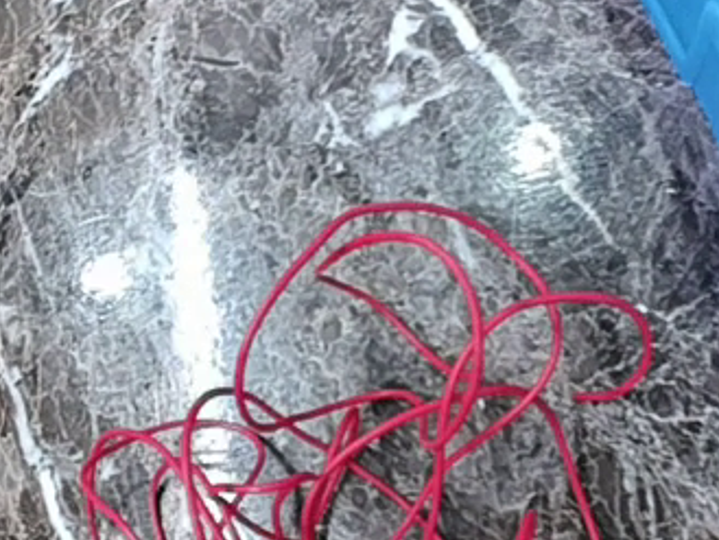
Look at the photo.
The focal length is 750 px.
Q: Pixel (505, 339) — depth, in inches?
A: 7 in
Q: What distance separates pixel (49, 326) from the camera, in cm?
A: 21 cm
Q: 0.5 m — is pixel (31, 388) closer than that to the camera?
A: yes
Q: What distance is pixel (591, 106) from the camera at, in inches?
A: 8 in
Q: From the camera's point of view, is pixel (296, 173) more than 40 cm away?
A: no
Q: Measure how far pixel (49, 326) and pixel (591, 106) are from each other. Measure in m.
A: 0.17 m
